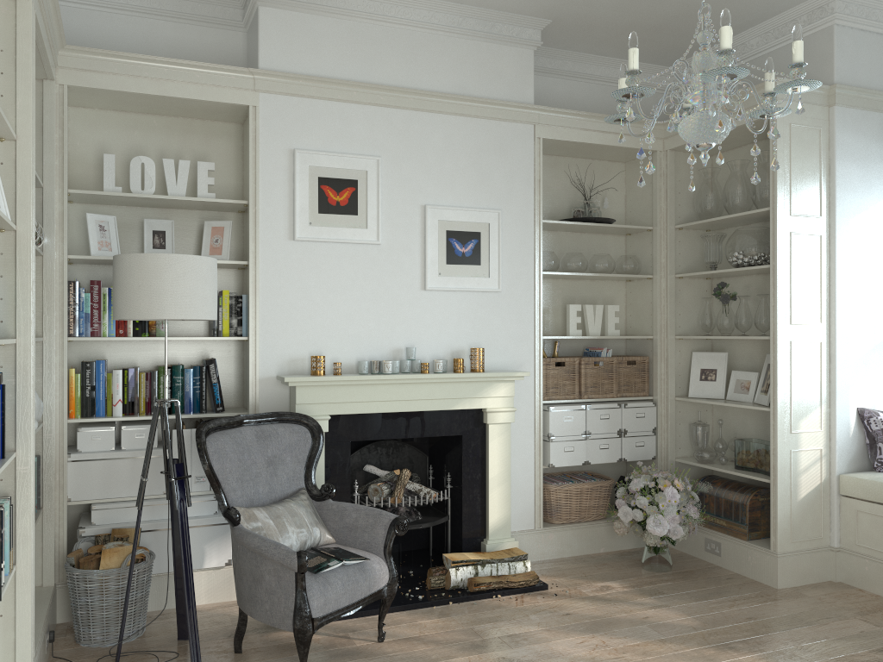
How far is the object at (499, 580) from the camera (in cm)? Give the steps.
Edges: (467, 585), (538, 578)
True size ≈ 38.9 cm
Size in pixels = √((538 − 467)² + (585 − 578)²) = 71 px
Focal length ≈ 760 px
Distance from the camera = focal length × true size / size in pixels = 760 × 38.9 / 71 = 416.4 cm
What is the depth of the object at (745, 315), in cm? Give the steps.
Edges: (743, 295), (743, 335)
True size ≈ 24.5 cm
Size in pixels = 335 − 295 = 40 px
Distance from the camera = focal length × true size / size in pixels = 760 × 24.5 / 40 = 465.5 cm
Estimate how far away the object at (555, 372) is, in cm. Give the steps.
Edges: (543, 349), (543, 400)
True size ≈ 32.9 cm
Size in pixels = 400 − 349 = 51 px
Distance from the camera = focal length × true size / size in pixels = 760 × 32.9 / 51 = 490.3 cm
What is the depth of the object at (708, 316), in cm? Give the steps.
Edges: (708, 296), (706, 335)
True size ≈ 25.6 cm
Size in pixels = √((708 − 706)² + (335 − 296)²) = 39 px
Distance from the camera = focal length × true size / size in pixels = 760 × 25.6 / 39 = 498.9 cm
